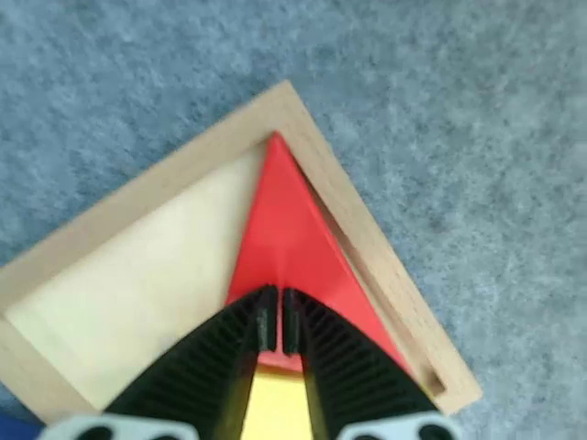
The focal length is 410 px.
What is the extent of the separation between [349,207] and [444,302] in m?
0.049

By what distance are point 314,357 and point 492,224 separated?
0.242 feet

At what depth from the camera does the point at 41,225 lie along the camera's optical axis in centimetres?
12.2

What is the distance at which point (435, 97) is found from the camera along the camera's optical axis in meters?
0.119

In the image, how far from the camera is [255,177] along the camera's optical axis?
0.394 feet

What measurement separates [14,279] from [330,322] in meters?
0.091

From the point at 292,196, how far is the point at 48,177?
7.0 cm

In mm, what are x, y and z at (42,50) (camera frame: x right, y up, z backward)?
(-69, 45, -110)

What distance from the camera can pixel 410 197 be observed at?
0.126 metres

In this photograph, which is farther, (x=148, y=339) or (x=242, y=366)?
(x=148, y=339)

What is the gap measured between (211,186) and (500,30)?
9.2 centimetres

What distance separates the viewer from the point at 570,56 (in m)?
0.118

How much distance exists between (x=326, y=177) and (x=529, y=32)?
0.069 metres

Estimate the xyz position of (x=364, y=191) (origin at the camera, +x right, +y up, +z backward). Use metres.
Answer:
(0.018, 0.009, -0.125)

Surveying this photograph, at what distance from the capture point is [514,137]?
123 mm

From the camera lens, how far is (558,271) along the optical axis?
0.136m

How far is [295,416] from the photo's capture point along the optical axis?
134 mm

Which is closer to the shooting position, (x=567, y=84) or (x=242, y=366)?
(x=242, y=366)

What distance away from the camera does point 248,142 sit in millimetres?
111

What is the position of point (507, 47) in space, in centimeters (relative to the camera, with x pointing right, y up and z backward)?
(5.7, 4.8, -11.6)
